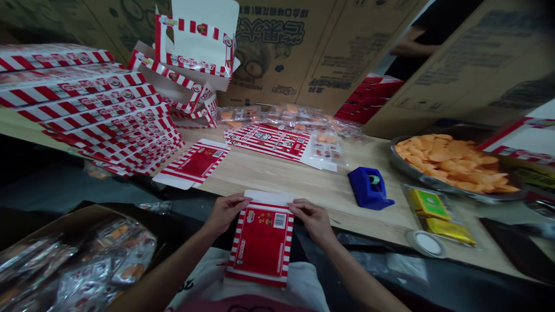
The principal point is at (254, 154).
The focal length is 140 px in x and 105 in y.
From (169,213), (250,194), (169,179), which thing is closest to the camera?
(250,194)

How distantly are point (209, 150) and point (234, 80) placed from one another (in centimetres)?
47.9

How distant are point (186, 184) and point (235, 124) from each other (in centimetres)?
42.7

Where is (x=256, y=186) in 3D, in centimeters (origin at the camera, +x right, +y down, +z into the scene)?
(0.6, 12.8, 41.7)

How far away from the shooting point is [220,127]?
660 mm

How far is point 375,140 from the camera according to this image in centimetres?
70.0

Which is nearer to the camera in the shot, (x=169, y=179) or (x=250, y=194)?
(x=250, y=194)

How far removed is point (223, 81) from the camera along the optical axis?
0.525 metres

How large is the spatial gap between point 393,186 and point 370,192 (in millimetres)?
170

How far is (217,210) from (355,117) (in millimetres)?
959

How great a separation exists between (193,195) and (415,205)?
1164 mm

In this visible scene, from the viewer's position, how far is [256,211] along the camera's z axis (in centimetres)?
33.1

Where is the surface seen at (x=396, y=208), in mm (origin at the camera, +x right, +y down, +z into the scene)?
(422, 210, 404)

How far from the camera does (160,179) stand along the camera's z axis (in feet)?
1.376

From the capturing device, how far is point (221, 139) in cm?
58.9

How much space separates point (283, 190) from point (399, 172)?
1.593 feet

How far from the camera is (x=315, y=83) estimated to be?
0.594 metres

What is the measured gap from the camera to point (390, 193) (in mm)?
442

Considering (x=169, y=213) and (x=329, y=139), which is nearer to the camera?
(x=329, y=139)

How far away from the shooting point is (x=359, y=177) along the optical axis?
427 millimetres

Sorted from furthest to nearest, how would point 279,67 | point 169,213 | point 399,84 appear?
point 169,213
point 399,84
point 279,67

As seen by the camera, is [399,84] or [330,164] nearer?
[330,164]

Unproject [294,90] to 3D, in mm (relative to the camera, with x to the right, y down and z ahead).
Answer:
(189, -406, 645)
